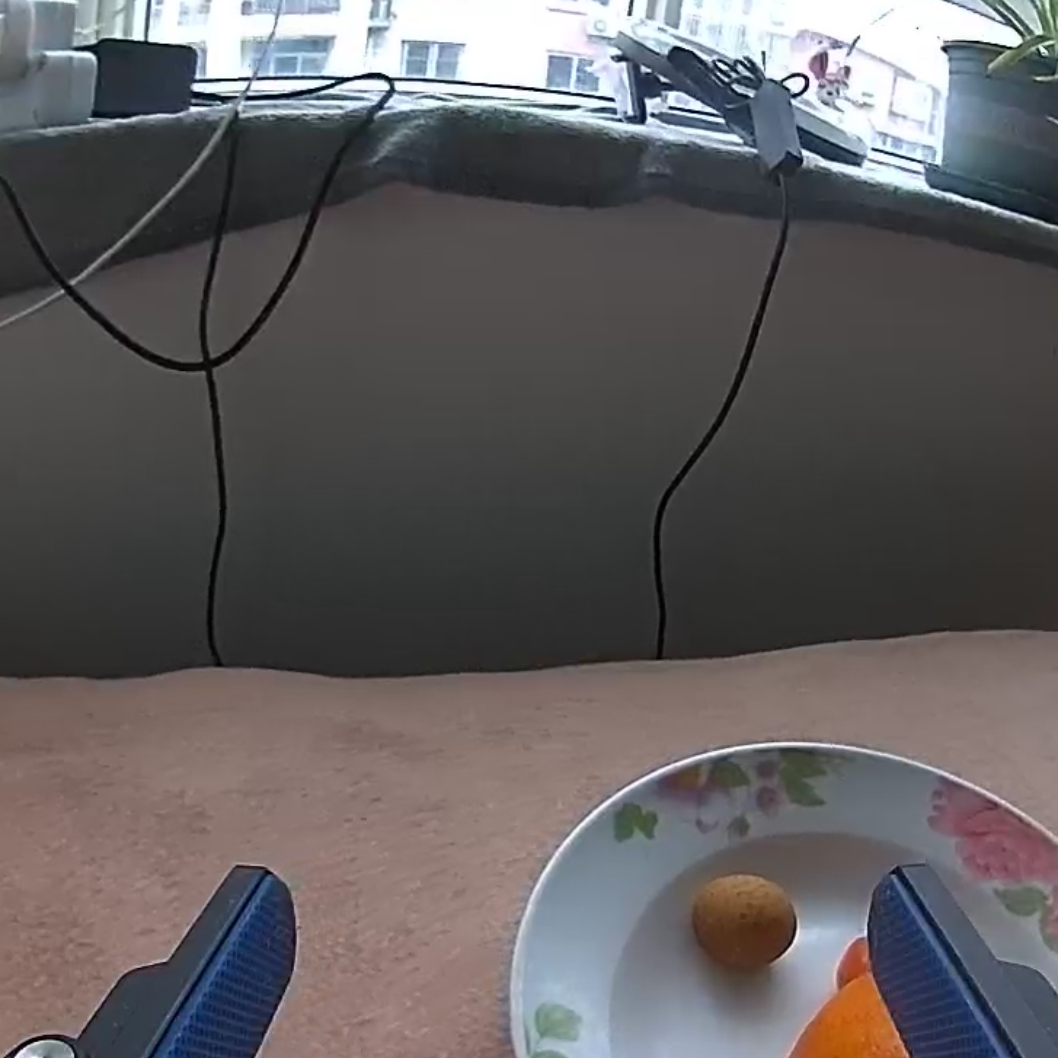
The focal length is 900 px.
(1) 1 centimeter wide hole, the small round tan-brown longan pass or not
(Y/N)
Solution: N.
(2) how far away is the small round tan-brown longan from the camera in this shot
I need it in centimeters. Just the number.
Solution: 22.4
